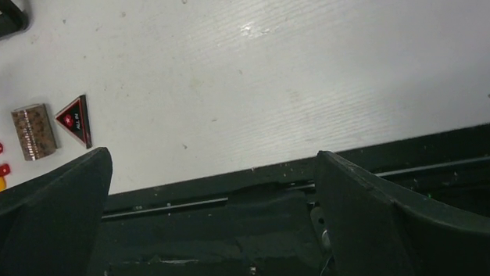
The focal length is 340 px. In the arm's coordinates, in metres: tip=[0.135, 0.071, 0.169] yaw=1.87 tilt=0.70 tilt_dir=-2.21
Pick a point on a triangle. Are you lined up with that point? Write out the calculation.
Triangle: at (73, 120)
Where the gripper would land if lowered vertically: (301, 78)
Error right in the picture ≈ -0.283 m
Error up in the picture ≈ -0.081 m
Picture right, in the arm's axes = (cos(yaw), sin(yaw)) = (cos(1.87), sin(1.87)) = (-0.295, 0.956)
Picture up, in the arm's axes = (-sin(yaw), cos(yaw)) = (-0.956, -0.295)
Move = error right × picture right + error up × picture up = -0.283 × (-0.295, 0.956) + (-0.081) × (-0.956, -0.295) = (0.161, -0.247) m
Target = tip + move = (0.135, 0.071) + (0.161, -0.247) = (0.296, -0.176) m
Length of the move = √(0.161² + (-0.247)²) = 0.295 m
Lined up (within 0.02 m)? 0.295 ≥ 0.02, so no
